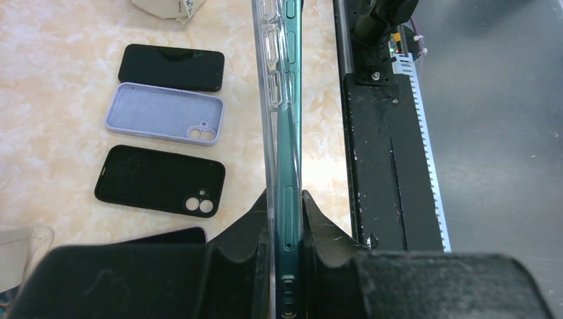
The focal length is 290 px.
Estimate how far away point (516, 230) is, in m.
0.42
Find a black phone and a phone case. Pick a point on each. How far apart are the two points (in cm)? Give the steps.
Black phone: pixel (176, 68), depth ≈ 42.8 cm
Phone case: pixel (153, 112), depth ≈ 40.0 cm
Gap in the image plane ≈ 7.5 cm
Depth gap = 42.8 − 40.0 = 2.8 cm
Straight-line distance = √(gap in the image plane² + depth gap²) = √(7.5² + 2.8²) = 8.0 cm
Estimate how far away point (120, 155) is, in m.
0.37
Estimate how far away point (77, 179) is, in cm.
35.8
